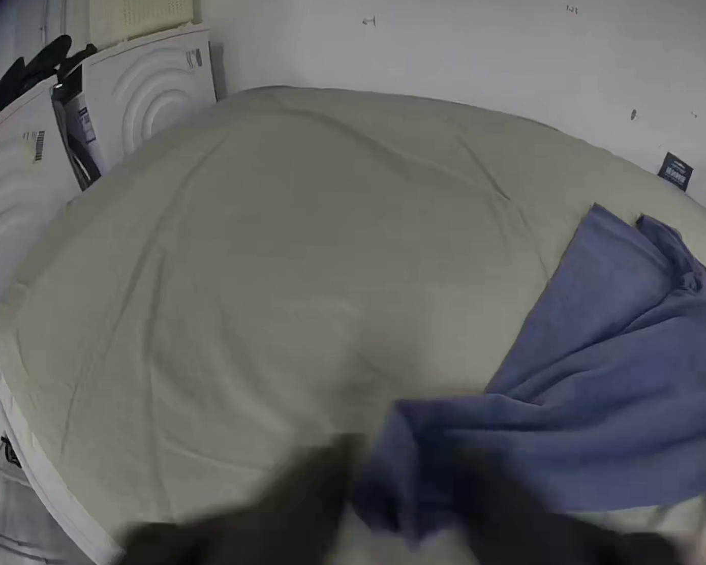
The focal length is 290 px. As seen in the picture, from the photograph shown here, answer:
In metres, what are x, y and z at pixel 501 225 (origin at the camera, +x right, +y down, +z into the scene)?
(0.151, -0.064, 0.268)

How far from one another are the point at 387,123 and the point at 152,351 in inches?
20.60

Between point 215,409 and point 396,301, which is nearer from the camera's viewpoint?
point 215,409

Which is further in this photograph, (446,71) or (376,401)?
(446,71)

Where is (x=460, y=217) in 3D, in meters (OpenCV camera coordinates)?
(0.106, -0.068, 0.274)

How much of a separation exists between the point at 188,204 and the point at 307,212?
0.545ft

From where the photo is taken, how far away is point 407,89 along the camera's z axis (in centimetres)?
87.8

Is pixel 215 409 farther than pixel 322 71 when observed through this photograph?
No

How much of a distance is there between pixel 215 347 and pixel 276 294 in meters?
0.059

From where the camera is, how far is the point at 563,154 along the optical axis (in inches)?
19.80

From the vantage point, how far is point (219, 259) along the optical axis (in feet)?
0.803

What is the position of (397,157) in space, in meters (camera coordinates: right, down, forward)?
(0.056, -0.176, 0.379)

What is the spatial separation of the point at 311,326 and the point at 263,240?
11.0 centimetres

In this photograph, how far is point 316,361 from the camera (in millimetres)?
175

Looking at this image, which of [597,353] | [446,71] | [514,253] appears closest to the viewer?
[597,353]

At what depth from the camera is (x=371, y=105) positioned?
64.8 cm

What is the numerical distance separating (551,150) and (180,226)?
70.5 centimetres

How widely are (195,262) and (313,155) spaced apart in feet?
0.747

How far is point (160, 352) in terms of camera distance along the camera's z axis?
0.184 meters

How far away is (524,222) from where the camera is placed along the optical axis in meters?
0.273

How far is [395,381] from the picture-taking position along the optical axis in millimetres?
162

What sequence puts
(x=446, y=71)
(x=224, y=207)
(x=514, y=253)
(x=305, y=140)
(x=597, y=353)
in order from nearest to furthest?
(x=597, y=353), (x=514, y=253), (x=224, y=207), (x=305, y=140), (x=446, y=71)

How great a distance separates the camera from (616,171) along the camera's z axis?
1.632 feet
